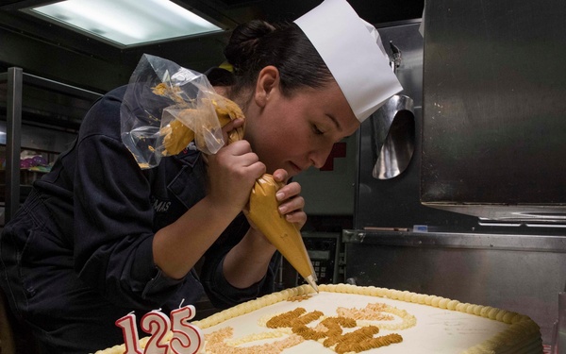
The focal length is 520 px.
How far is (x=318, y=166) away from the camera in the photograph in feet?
4.48

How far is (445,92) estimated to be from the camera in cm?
71

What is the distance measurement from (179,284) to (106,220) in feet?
0.77

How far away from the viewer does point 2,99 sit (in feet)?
9.65

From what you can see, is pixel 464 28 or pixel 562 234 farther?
pixel 562 234

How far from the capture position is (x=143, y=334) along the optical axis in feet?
4.60

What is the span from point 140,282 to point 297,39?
72cm

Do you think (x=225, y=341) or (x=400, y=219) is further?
(x=400, y=219)

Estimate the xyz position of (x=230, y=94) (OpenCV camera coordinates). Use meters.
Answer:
(-0.14, -0.23, 1.44)

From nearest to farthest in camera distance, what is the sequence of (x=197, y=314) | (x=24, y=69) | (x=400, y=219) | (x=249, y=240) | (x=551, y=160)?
1. (x=551, y=160)
2. (x=249, y=240)
3. (x=197, y=314)
4. (x=400, y=219)
5. (x=24, y=69)

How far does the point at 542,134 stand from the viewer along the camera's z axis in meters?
0.64

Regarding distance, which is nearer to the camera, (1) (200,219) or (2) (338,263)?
(1) (200,219)

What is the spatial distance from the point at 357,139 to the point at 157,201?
2092 mm

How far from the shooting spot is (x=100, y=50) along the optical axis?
418cm

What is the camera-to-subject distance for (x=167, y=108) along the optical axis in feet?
3.72

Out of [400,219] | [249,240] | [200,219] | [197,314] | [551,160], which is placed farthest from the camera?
[400,219]

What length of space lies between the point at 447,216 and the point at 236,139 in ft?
6.97

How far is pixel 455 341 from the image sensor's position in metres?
1.21

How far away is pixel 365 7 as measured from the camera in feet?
11.9

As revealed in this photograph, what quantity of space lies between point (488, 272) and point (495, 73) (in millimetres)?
2085

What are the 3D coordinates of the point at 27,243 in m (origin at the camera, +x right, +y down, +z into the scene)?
(-0.63, 0.16, 1.28)

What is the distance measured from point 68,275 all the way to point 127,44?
2.96 m

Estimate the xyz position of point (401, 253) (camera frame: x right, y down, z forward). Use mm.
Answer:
(629, 406, 2773)
